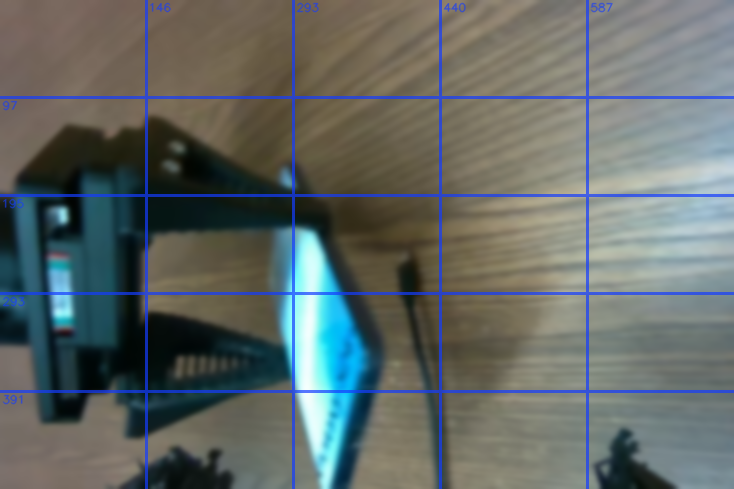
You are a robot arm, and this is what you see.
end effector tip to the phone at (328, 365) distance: 10.5 centimetres
